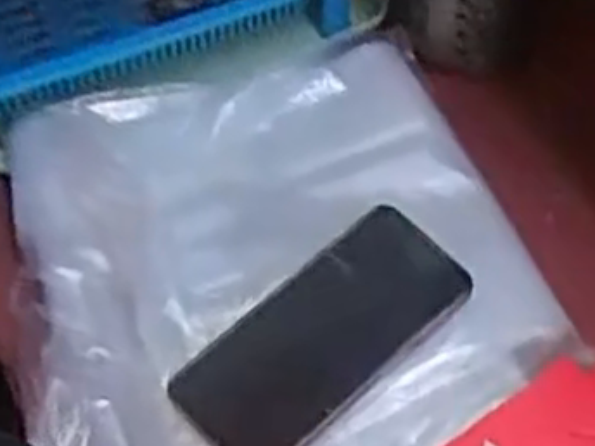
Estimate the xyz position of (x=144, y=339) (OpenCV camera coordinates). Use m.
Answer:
(-0.084, 0.065, 0.681)

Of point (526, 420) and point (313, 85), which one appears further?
point (313, 85)

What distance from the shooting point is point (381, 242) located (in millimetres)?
689

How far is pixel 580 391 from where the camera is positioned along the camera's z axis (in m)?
0.655

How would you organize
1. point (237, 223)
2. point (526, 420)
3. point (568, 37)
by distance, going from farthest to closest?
point (568, 37)
point (237, 223)
point (526, 420)

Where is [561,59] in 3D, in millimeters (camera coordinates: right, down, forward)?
(185, -115, 812)

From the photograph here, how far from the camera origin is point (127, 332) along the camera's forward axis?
683 mm

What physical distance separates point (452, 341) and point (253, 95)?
239 mm

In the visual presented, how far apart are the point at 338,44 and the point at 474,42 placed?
0.317ft

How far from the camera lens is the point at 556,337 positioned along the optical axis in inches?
26.35

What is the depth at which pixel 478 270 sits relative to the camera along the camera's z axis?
2.213 feet

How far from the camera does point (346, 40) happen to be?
2.727 ft

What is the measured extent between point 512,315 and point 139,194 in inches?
9.25

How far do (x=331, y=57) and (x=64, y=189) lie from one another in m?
0.200

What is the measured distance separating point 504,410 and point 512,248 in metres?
0.106

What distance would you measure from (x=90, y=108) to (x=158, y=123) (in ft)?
0.157

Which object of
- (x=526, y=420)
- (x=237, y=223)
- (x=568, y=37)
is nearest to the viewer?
(x=526, y=420)

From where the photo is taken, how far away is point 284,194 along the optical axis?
0.748 m

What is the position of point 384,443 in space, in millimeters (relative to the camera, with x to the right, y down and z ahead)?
(47, 118, 633)

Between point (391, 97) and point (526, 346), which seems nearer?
point (526, 346)

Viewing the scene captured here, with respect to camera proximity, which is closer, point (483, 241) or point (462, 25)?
point (483, 241)

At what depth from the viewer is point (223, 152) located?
0.781 metres

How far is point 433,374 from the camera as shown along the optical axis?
645 millimetres
